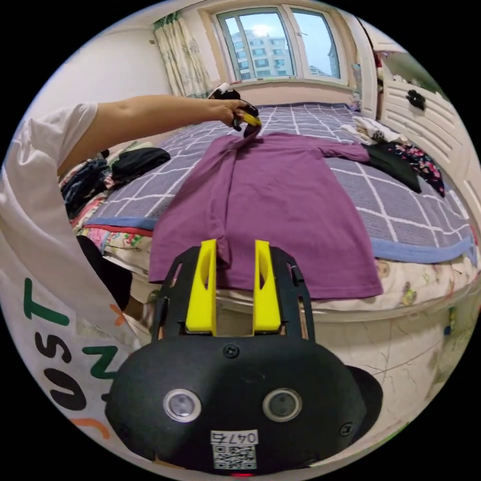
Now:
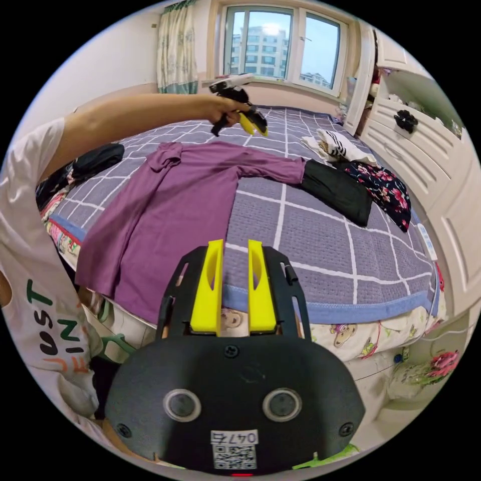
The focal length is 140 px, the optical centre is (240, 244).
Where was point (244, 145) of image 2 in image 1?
[300, 134]
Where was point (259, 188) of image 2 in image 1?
[342, 165]
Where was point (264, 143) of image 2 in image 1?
[314, 132]
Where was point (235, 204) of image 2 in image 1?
[335, 176]
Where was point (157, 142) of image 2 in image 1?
[205, 141]
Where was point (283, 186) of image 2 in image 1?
[357, 163]
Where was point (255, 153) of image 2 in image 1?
[315, 140]
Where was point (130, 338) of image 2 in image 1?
hidden
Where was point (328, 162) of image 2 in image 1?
[372, 144]
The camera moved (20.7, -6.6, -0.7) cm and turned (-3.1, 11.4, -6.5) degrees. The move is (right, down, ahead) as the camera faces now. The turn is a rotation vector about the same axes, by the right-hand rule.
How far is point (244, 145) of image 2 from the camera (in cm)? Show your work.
Same point in image 1: (300, 134)
Lens distortion: too large to triangulate
Depth ≈ 52.3 cm
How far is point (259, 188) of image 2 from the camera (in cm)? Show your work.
Same point in image 1: (342, 165)
Lens distortion: too large to triangulate
Depth ≈ 36.2 cm
